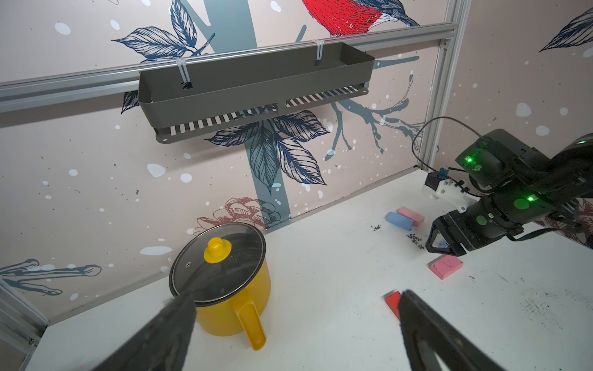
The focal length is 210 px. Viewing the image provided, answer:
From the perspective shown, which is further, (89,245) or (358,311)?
(89,245)

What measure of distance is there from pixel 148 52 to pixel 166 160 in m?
0.20

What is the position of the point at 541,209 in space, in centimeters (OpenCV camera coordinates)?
(32.8, 3.5, 27.6)

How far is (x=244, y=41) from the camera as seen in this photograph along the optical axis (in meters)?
0.44

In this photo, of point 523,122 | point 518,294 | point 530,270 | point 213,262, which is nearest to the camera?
point 213,262

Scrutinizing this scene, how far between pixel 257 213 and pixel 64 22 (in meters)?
0.50

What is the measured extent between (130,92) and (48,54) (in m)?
0.11

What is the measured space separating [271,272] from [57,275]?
0.47 meters

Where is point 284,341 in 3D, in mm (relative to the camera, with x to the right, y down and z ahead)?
(-19, 268, 373)

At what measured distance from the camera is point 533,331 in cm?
34.3

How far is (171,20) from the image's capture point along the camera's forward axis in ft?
1.23

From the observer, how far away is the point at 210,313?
33.3cm

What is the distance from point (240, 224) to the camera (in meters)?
0.45

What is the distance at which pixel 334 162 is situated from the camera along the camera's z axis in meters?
0.66

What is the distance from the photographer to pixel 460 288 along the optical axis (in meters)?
0.41

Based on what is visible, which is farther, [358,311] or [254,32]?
[254,32]

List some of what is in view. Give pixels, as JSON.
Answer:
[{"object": "loose red block", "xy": [393, 300]}]

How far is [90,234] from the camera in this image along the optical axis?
1.480 ft
